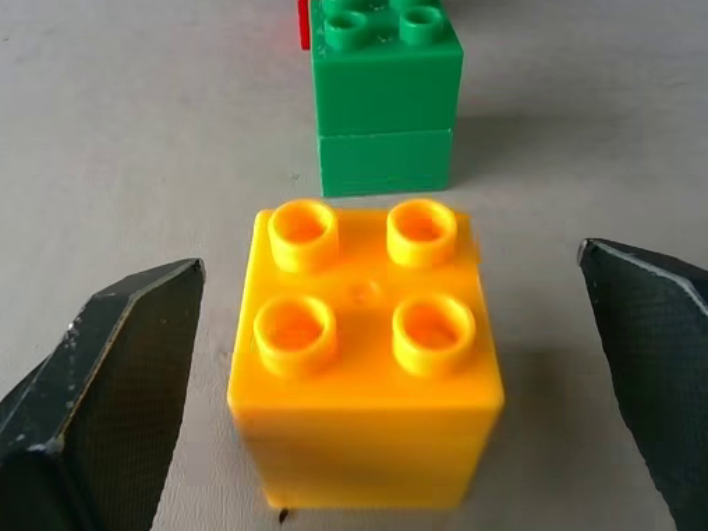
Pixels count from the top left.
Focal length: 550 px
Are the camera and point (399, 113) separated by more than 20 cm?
No.
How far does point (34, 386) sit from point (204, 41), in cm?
16.0
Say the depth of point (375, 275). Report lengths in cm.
8.3
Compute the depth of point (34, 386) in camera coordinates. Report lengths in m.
0.061
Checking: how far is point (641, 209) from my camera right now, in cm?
13.2
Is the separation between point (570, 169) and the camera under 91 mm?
No.
